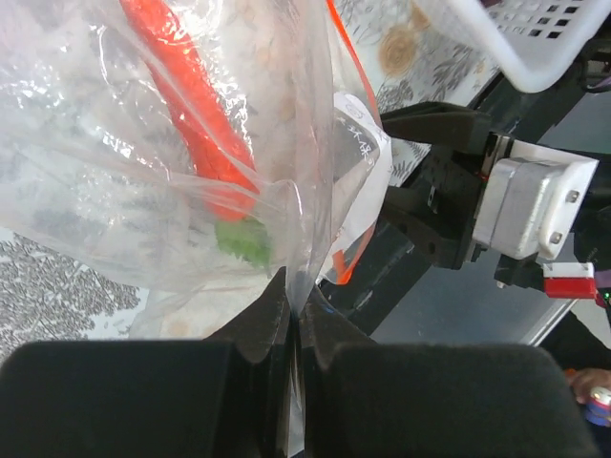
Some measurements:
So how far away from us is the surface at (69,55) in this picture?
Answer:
22.8 cm.
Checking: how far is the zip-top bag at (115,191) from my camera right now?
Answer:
27.2 cm.
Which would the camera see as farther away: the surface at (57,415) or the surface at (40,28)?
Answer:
The surface at (40,28).
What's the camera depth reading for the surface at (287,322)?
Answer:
9.2 cm.
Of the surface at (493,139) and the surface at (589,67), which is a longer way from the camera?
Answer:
The surface at (589,67).
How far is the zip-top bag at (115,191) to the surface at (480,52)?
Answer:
36.6 cm.
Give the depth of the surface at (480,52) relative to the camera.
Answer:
37.3 cm.
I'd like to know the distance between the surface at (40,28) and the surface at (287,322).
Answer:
24.0 cm.
